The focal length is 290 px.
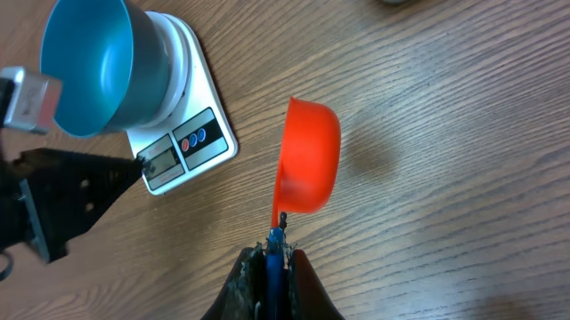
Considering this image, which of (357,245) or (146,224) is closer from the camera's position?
(357,245)

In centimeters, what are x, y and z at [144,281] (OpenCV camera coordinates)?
(-20.0, 17.9, 41.8)

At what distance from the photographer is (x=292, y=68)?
1.025 ft

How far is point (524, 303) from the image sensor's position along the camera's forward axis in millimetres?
226

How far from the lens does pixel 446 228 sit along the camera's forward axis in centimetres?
24.9

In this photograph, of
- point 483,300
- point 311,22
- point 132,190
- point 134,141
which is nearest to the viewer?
point 483,300

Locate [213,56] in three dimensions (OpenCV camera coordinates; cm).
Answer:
(-8.6, -12.7, 35.9)

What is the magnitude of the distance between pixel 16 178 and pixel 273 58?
246 millimetres

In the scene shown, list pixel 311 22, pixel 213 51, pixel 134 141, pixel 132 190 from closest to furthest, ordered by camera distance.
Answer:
pixel 311 22 → pixel 213 51 → pixel 134 141 → pixel 132 190

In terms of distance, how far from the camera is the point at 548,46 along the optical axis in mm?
219

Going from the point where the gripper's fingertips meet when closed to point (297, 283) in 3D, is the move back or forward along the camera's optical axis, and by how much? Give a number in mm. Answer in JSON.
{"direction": "back", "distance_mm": 26}

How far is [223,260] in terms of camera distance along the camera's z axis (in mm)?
355

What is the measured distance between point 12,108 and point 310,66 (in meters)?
0.24

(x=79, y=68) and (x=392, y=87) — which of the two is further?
(x=79, y=68)

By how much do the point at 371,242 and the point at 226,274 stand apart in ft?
0.60

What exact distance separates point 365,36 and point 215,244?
0.29 meters

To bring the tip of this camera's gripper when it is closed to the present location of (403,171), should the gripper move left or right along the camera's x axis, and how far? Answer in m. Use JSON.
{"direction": "right", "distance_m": 0.111}

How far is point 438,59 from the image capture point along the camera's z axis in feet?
0.82

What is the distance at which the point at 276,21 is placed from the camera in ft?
1.05

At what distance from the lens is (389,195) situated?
270mm

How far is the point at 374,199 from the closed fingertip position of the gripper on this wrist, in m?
0.20

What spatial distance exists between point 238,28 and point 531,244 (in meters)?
0.35

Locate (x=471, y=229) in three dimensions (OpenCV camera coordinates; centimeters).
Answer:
(15.9, 6.0, 24.1)

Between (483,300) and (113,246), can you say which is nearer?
(483,300)

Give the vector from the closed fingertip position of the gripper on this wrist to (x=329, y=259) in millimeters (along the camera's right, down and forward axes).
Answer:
(48, 68, 201)

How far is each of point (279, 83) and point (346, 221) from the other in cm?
16.4

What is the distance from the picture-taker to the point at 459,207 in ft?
0.80
